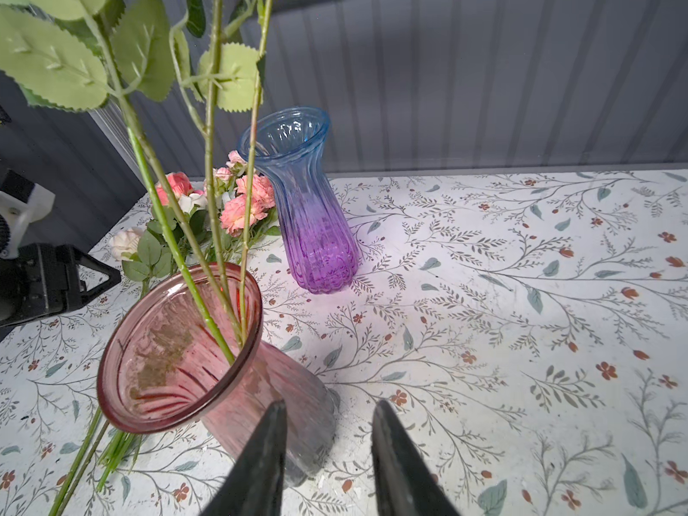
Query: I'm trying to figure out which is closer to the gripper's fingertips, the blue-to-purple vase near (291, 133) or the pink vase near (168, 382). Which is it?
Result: The pink vase.
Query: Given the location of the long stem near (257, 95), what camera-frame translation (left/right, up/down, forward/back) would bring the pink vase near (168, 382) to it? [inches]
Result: 2.6 inches to the right, 6.2 inches up, 1.4 inches back.
